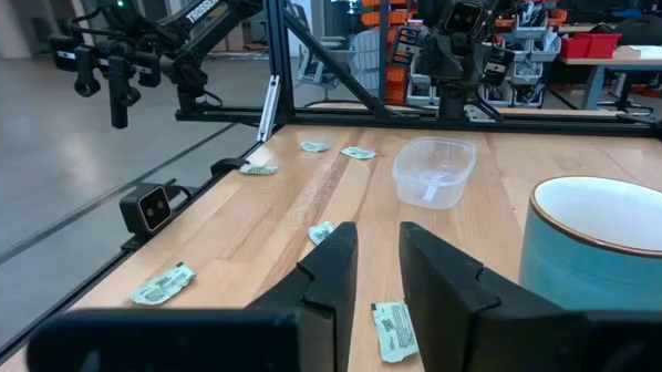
Q: to get to the teal mug, which way does the gripper go and how far on each axis
Give it in mm. Number only. Positive means left and up and forward.
A: -133, -46, 69
